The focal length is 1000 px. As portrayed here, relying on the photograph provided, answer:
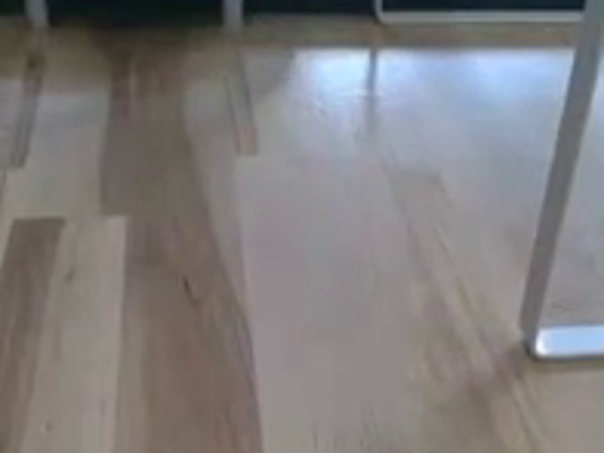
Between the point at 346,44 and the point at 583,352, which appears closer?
the point at 583,352

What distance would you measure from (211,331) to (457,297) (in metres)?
0.090

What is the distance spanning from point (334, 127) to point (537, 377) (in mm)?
186

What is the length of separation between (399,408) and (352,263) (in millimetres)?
81

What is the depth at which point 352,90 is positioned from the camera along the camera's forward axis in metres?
0.509

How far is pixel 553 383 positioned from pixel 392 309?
62 millimetres

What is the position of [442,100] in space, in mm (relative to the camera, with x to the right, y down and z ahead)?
(69, -61, 502)

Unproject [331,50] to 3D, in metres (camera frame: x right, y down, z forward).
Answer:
(0.016, -0.092, 0.550)

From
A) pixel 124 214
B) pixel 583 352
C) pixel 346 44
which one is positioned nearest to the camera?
pixel 583 352

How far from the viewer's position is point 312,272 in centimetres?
37.1

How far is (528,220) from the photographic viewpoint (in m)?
0.407

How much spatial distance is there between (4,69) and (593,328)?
1.059 ft

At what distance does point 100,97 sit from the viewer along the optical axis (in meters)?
0.492

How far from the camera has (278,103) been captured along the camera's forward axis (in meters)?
0.492

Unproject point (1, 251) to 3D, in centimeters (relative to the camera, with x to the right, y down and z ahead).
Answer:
(-11.1, 1.0, 37.7)

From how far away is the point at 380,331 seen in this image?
1.119ft

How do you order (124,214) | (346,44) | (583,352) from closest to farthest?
(583,352)
(124,214)
(346,44)

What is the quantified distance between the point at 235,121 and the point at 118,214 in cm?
9.5

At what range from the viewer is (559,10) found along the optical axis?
61.2 centimetres

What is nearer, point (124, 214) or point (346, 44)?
point (124, 214)

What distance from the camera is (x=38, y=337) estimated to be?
1.095ft

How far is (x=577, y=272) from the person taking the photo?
1.238ft
